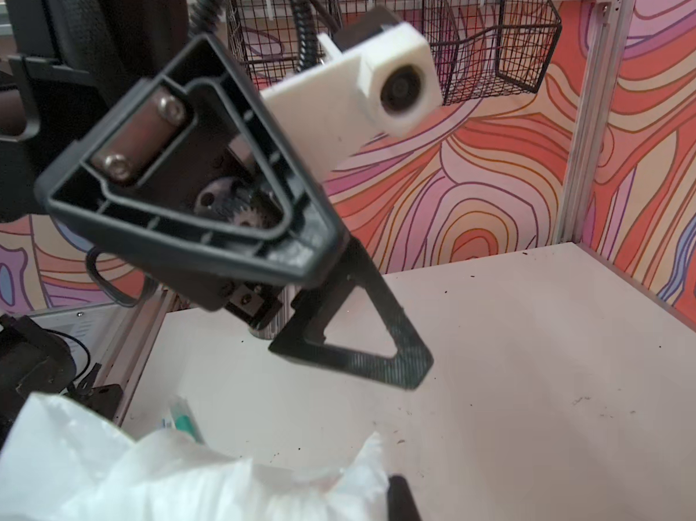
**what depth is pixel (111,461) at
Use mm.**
84

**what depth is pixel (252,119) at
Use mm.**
116

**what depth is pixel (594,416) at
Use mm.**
381

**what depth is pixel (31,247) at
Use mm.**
610

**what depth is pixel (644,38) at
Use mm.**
543

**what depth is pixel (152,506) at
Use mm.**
75

